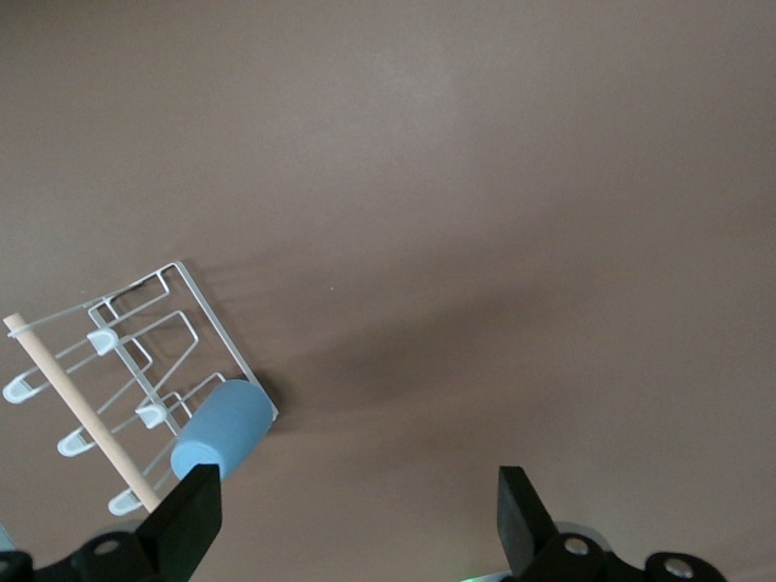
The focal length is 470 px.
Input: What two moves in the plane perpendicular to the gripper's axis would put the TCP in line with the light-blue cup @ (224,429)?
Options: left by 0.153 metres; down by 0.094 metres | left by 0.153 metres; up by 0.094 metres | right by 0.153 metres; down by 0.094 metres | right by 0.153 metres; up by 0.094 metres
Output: left by 0.153 metres; down by 0.094 metres
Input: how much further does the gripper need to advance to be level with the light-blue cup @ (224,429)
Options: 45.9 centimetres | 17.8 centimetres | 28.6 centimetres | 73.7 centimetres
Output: 28.6 centimetres
